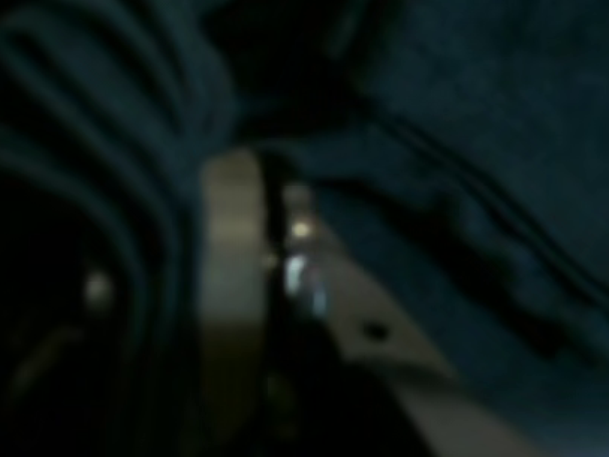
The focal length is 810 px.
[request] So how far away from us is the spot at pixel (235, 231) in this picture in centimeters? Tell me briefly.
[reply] The camera is 10.3 centimeters from the spot at pixel (235, 231).
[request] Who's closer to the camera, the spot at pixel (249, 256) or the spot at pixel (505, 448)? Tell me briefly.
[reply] The spot at pixel (505, 448) is nearer.
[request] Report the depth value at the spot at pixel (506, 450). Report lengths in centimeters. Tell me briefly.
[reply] About 7.3 centimeters from the camera.
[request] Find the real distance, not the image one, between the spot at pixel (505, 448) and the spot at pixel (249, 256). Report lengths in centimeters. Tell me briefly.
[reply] ~4.0 centimeters
